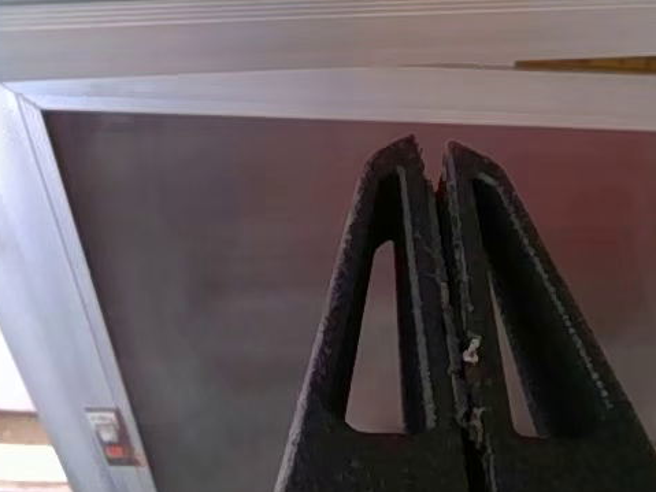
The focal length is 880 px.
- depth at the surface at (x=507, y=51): 39 cm
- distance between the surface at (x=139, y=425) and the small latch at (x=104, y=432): 3 cm
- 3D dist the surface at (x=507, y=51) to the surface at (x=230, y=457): 43 cm
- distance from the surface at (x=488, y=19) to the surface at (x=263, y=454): 43 cm
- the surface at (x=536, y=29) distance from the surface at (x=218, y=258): 23 cm
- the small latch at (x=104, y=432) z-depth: 68 cm
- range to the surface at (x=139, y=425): 68 cm
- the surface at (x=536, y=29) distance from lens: 38 cm
